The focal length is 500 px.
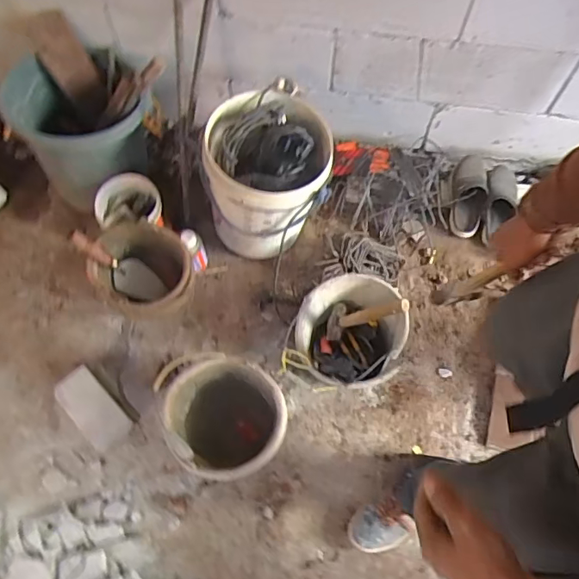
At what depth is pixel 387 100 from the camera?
4.756 ft

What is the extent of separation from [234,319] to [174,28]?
30.00 inches

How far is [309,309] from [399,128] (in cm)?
68.4

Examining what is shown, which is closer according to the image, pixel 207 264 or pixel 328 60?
pixel 328 60

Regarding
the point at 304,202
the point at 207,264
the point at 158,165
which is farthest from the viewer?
the point at 158,165

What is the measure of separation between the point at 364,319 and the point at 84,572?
0.887 metres

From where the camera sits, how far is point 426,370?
1.344 metres

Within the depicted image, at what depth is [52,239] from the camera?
152.3 cm

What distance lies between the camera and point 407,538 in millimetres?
1132

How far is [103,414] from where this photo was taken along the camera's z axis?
48.90 inches

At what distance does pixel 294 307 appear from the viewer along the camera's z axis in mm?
1458

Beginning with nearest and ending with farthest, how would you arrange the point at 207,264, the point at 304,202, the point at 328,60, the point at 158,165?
the point at 304,202, the point at 328,60, the point at 207,264, the point at 158,165

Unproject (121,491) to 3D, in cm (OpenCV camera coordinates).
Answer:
(-42.4, 50.9, 125.5)

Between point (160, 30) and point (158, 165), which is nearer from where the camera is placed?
point (160, 30)

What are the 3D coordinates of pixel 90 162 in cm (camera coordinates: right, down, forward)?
(-51.7, -32.9, 130.4)

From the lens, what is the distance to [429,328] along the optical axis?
1.398 meters

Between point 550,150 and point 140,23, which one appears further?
point 550,150

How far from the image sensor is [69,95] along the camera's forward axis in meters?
1.450

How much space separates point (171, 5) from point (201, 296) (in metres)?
0.737

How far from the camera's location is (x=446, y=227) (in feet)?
4.941

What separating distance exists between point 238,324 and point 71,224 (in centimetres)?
64.6

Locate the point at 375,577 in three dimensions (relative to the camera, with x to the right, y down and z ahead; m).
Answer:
(0.198, 0.667, 1.143)

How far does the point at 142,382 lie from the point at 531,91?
1325mm
